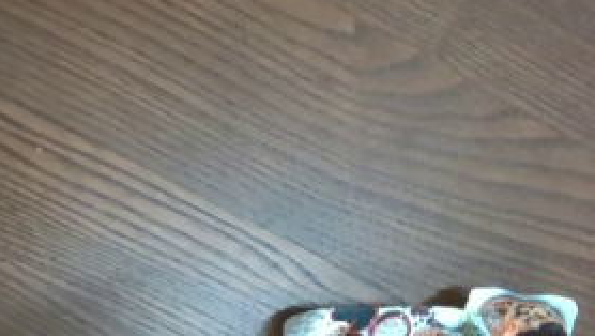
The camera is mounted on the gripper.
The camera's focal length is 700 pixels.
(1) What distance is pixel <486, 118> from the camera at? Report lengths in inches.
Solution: 15.8 in
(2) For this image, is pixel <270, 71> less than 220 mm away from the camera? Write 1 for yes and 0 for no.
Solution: 0
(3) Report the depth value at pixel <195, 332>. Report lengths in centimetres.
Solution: 33.1 cm
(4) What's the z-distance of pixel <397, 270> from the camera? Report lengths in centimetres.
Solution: 37.0 cm
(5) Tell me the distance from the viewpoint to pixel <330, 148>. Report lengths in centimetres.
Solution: 36.9 cm
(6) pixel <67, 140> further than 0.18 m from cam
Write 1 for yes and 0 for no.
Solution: 1
